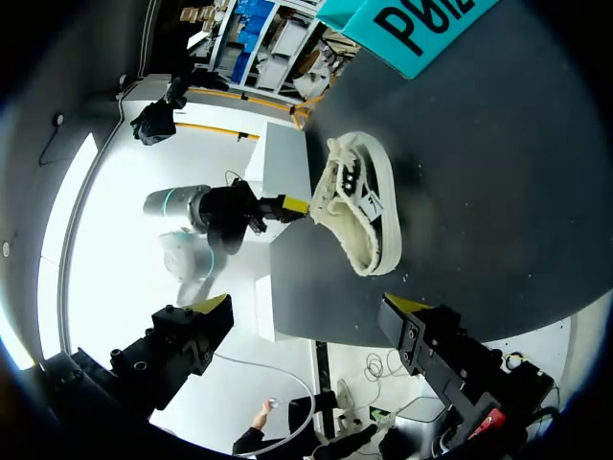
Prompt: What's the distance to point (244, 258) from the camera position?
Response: 1600 millimeters

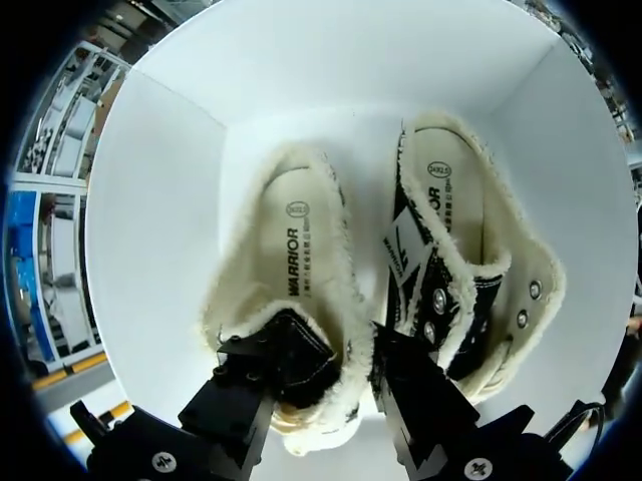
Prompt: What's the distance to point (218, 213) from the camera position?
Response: 192 millimeters

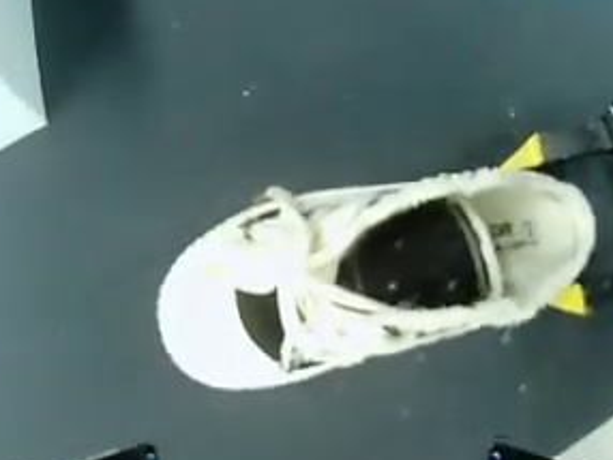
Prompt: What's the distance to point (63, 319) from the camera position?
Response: 253 millimeters

